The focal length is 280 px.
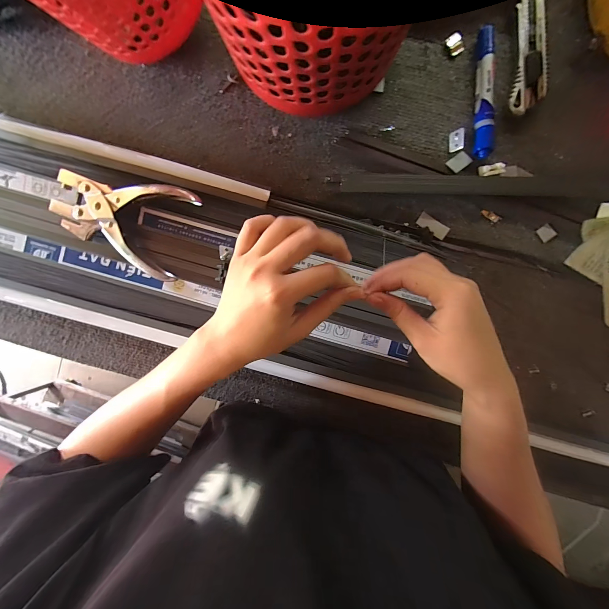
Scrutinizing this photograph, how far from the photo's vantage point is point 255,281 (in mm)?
197

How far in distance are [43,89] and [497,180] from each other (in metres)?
0.537

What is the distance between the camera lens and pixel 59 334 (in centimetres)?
35.5

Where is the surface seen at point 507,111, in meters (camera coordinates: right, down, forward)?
(0.219, -0.209, 0.304)

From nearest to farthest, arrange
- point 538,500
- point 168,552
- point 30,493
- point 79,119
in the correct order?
point 168,552 < point 30,493 < point 538,500 < point 79,119

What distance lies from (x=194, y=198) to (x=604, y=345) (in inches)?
19.36

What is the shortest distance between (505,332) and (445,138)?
0.239 metres

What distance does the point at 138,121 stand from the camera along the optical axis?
33.1 centimetres

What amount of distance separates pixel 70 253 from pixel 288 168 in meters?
0.270

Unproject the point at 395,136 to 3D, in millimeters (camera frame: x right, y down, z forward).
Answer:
(103, -192, 322)

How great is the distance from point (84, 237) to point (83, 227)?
11 millimetres

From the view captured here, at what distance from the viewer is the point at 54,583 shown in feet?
0.511

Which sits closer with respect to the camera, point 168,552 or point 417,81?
point 168,552

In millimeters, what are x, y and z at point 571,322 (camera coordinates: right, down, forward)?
(308, 21, 325)

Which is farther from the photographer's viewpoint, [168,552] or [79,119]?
[79,119]

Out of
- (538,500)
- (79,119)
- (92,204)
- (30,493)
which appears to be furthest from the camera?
(79,119)

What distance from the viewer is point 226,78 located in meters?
0.325

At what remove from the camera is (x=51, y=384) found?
1.335m

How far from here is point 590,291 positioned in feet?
1.036

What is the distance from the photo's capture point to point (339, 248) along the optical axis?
21.4 centimetres

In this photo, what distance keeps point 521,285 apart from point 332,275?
0.268 m

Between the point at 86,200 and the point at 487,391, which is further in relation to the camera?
the point at 86,200

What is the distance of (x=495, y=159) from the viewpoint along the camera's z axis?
0.315 metres
